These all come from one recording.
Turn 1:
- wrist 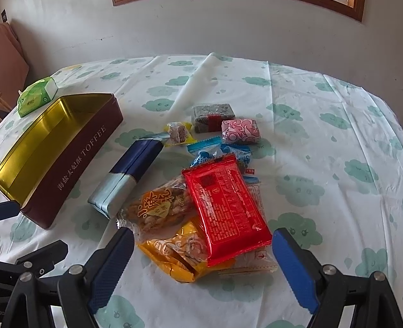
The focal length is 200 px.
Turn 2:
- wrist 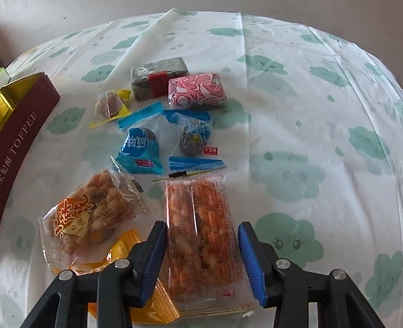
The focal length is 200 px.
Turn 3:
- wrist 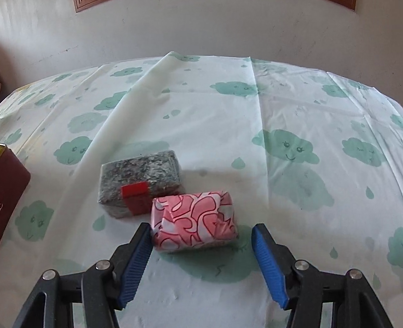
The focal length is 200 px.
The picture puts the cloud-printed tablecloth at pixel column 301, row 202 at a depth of 5 in.
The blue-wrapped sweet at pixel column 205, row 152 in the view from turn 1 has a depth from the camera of 9 in.
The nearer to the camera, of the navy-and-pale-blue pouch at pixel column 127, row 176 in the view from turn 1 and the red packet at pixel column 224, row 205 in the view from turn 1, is the red packet.
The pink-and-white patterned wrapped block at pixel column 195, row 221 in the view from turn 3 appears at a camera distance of 4 in.
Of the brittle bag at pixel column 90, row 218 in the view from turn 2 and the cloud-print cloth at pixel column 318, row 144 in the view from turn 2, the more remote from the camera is the cloud-print cloth.
